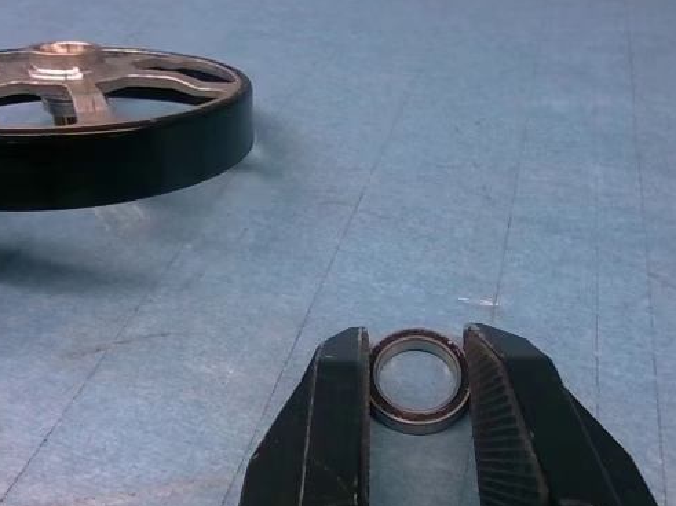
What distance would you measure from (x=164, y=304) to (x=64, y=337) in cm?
2.2

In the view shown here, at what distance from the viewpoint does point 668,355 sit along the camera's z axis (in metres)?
0.110

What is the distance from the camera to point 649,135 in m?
0.166

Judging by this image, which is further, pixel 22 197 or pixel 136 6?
pixel 136 6

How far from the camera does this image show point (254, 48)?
0.219m

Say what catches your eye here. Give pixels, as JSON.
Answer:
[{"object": "small ring", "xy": [417, 380]}]

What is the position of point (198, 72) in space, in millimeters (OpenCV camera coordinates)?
(-40, -52, 158)

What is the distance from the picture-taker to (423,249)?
0.137 metres

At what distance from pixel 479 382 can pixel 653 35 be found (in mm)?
196

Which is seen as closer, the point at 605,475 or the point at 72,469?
the point at 605,475

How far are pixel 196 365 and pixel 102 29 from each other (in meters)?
0.190

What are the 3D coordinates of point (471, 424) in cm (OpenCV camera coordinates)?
(2.4, 3.1, 9.6)

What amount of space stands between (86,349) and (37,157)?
40 millimetres

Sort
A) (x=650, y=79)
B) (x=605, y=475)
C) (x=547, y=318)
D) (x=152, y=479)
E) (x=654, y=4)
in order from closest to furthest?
(x=605, y=475)
(x=152, y=479)
(x=547, y=318)
(x=650, y=79)
(x=654, y=4)

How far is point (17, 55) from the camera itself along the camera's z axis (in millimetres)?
146

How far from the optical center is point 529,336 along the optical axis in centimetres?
11.6

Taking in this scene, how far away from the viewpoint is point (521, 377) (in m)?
0.075

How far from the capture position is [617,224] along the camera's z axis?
0.456ft
